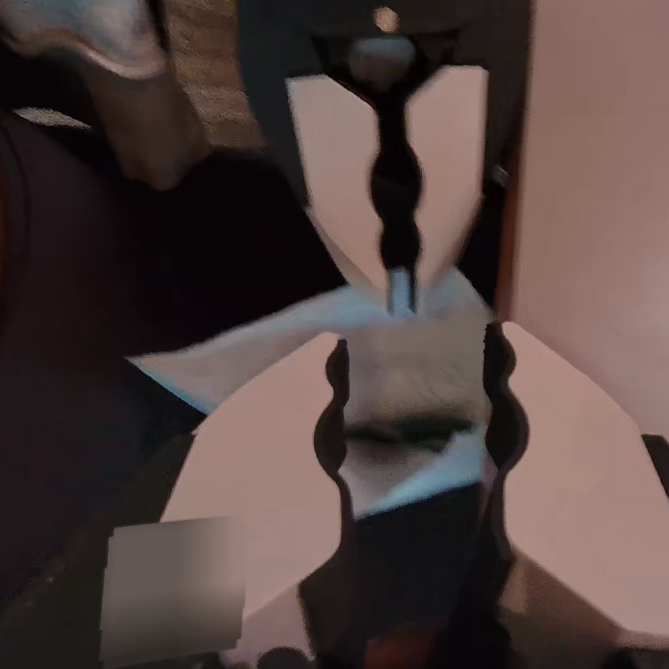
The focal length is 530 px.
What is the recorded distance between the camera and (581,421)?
8.8 centimetres

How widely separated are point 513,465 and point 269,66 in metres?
0.153

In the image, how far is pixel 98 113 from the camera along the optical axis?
12.37 inches

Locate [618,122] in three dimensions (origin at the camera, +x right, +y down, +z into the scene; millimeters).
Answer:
(99, -72, 175)

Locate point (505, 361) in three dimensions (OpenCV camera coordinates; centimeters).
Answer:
(3.8, 0.6, 10.9)

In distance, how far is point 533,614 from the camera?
0.062m

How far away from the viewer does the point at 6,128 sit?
27.4 cm

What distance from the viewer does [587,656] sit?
56 millimetres

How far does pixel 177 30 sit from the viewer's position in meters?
1.058

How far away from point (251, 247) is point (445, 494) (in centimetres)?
18.3

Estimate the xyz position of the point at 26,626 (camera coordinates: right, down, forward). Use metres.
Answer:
(-0.035, 0.035, 0.067)

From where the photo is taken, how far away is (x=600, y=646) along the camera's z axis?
5.5 centimetres

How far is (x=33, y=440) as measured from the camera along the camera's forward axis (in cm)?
24.7

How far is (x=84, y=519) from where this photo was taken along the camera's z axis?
0.258m
